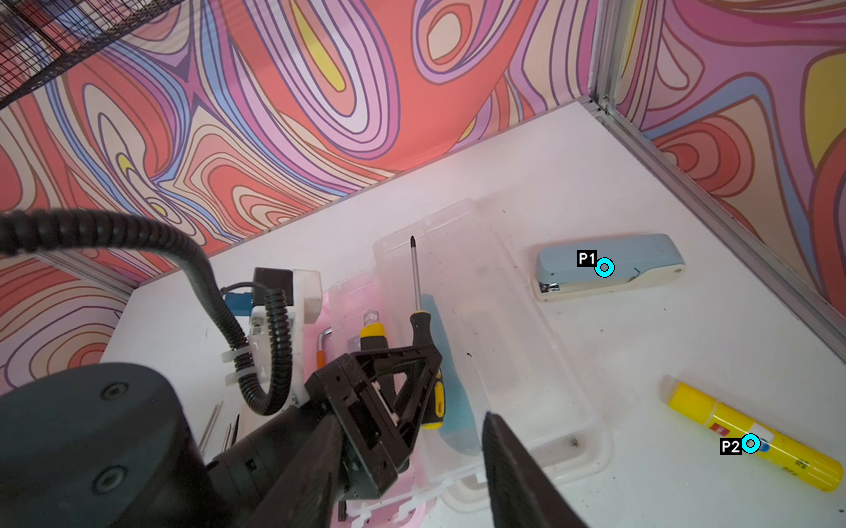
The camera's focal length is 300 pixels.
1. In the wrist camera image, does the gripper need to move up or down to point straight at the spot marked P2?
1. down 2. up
1
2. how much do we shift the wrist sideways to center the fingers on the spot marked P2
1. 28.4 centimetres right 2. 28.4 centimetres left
1
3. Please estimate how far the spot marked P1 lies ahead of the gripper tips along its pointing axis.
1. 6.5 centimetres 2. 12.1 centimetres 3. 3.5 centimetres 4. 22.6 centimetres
4
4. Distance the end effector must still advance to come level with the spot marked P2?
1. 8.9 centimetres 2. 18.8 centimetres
1
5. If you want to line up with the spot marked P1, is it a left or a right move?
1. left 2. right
2
